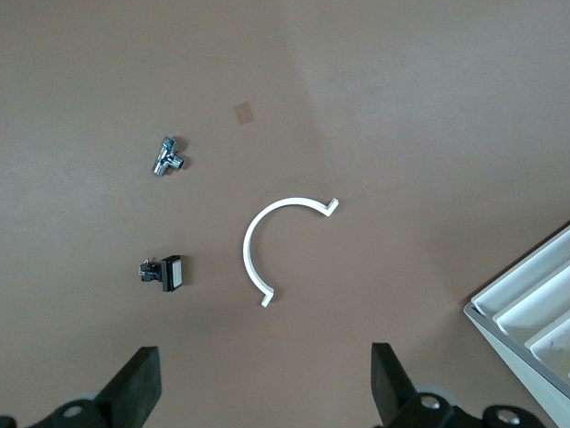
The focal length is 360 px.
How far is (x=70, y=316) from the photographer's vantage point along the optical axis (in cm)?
58.3

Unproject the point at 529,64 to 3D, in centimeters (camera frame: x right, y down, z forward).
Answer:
(36.1, -22.1, 52.0)

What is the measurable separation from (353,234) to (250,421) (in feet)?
1.181

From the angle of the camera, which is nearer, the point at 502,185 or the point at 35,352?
the point at 502,185

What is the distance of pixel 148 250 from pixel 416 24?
52.9 centimetres

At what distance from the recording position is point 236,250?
0.564 m

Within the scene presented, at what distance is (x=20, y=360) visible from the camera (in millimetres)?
593

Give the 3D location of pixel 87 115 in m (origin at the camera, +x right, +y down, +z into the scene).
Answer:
(-0.299, -0.150, 0.544)

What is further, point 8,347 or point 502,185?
point 8,347

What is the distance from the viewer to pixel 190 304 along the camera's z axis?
57.6 centimetres

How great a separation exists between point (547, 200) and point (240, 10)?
0.545m

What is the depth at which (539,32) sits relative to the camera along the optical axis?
514 mm

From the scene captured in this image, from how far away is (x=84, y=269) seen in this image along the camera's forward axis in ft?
1.880

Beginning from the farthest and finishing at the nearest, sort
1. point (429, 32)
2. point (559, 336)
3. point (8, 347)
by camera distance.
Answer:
point (8, 347), point (429, 32), point (559, 336)

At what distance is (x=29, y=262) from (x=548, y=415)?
887 millimetres

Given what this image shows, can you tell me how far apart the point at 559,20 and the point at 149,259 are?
708 millimetres

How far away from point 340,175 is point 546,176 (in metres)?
0.316

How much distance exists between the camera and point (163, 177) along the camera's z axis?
21.76 inches

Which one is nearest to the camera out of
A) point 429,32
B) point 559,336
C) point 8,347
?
point 559,336

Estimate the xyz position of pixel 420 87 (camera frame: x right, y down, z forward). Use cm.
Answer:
(20.2, -18.8, 52.7)

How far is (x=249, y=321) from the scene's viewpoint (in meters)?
0.577

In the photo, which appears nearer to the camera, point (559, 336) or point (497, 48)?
point (559, 336)

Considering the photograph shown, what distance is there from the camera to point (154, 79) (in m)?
0.535
